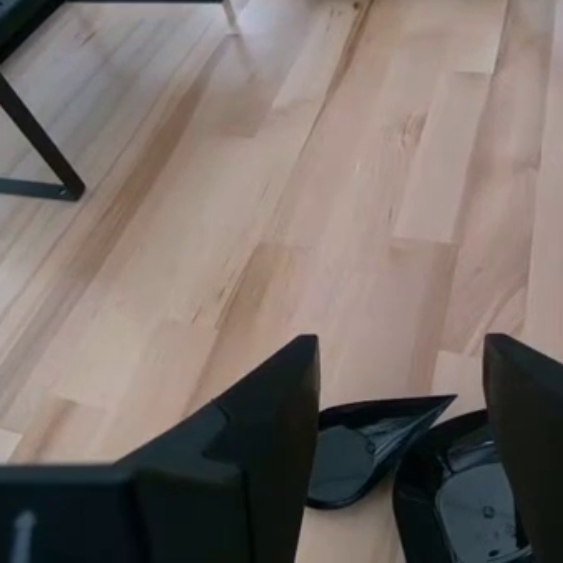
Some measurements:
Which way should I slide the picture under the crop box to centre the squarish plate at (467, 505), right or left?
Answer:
Left.
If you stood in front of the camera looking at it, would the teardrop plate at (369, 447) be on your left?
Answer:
Yes.
